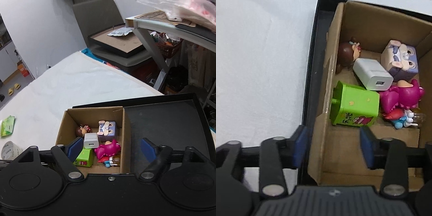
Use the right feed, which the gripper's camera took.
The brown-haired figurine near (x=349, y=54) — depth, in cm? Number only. 26.3
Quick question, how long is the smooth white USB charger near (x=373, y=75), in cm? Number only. 5.6
